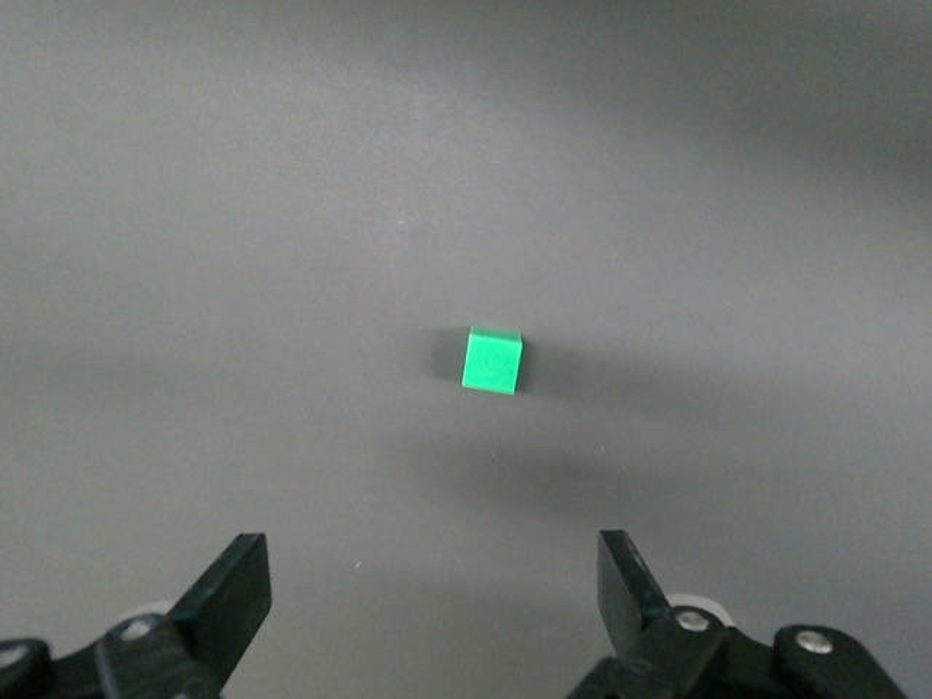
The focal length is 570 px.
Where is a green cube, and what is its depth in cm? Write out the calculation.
Location: (492, 350)
Edges: (467, 356), (519, 364)
Size in pixels = √((519 − 467)² + (364 − 356)²) = 53 px
Physical size ≈ 3.4 cm
Depth = focal length × physical size ÷ size in pixels = 570 × 3.4 ÷ 53 = 36.6 cm
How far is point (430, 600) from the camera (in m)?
0.443
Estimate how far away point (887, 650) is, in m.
0.433
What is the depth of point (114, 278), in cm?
40.3
